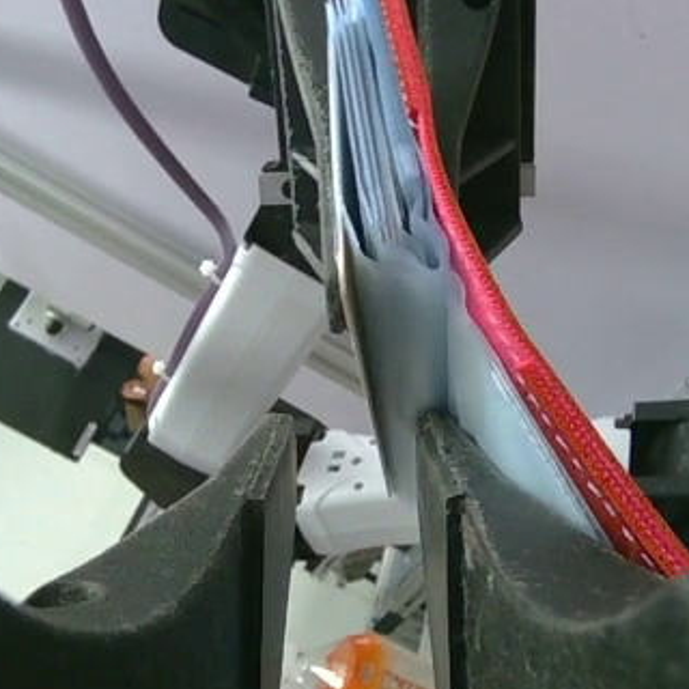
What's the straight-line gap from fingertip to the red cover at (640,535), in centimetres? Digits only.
6.0

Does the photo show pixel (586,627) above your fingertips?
no

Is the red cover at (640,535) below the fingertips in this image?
yes

